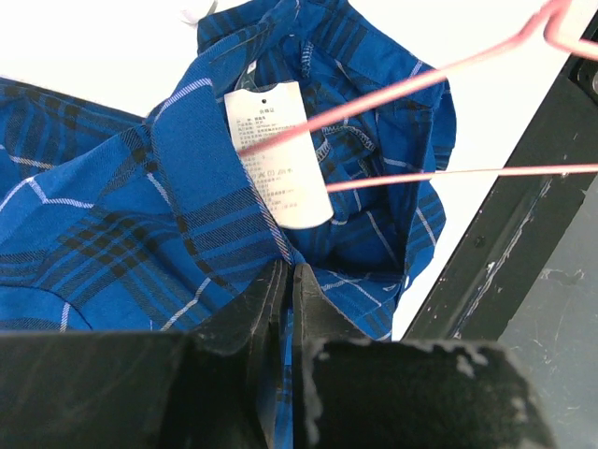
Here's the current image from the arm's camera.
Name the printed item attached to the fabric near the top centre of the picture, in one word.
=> Tag
The spot at pixel 412,38 from the white label at pixel 277,154, distance? Roughly is fine. Say it as you would aloud.
=> two hundred three millimetres
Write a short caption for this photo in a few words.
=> Gripper at a blue plaid garment
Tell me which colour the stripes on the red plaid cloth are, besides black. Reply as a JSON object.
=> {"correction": "The plaid cloth is blue, not red", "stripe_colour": "white"}
